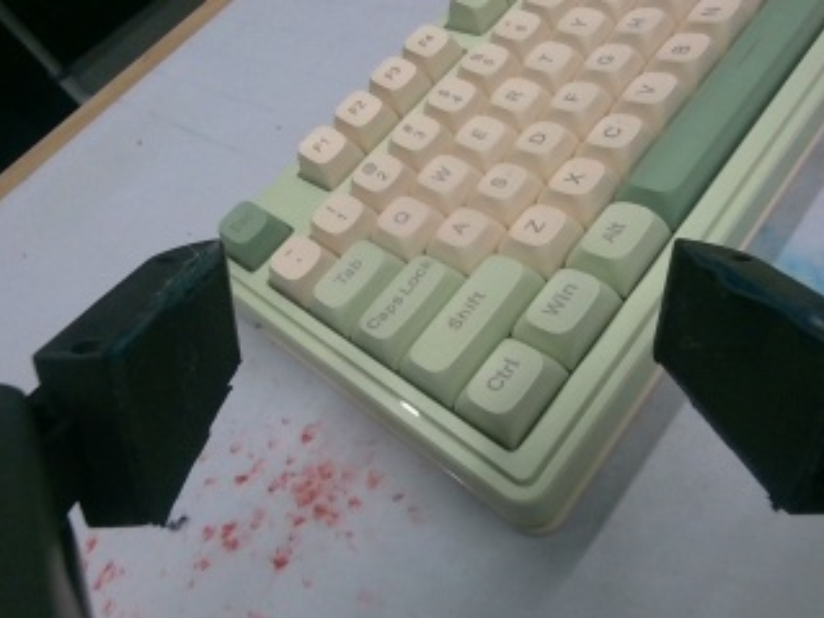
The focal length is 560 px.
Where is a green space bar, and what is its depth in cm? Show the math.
Pixel: (678, 166)
Edge pixels: (706, 82), (755, 119)
Span in the image = sqrt((755 - 706)^2 + (119 - 82)^2) = 61 px
Real span: about 1.7 cm
Depth = focal length * real span / span in the image = 560 * 1.7 / 61 = 15.6 cm
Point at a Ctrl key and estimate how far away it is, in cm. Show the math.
Pixel: (515, 383)
Edge pixels: (481, 431), (539, 351)
Span in the image = sqrt((539 - 481)^2 + (431 - 351)^2) = 99 px
Real span: about 2.2 cm
Depth = focal length * real span / span in the image = 560 * 2.2 / 99 = 12.4 cm
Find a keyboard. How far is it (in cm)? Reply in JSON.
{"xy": [569, 133], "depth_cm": 16.4}
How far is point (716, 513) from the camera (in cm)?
12.4
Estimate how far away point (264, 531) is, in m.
0.160
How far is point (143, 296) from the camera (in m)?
0.082
